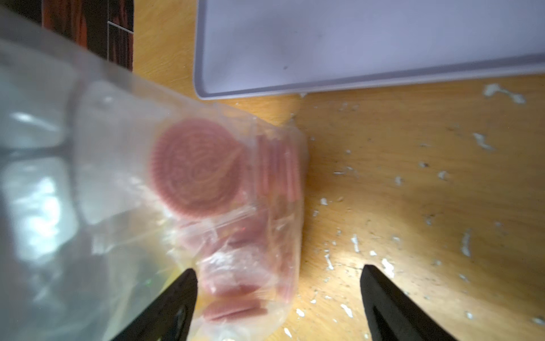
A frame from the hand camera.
The distance between the camera and the surface at [195, 313] comes out to 109 millimetres.
Straight-line distance, the surface at [465, 275] to the surface at [399, 229]: 36 millimetres.
The camera's distance to the surface at [355, 12] is greater than its distance to the surface at [465, 275] by 34 millimetres.
Comparing the surface at [180, 18] and the surface at [438, 226], the smaller distance from the camera belongs to the surface at [438, 226].
Of the two, the surface at [160, 23] and the surface at [399, 229], the farther is the surface at [160, 23].
A straight line from the surface at [160, 23] to the surface at [355, 12] would be 418 millimetres long.
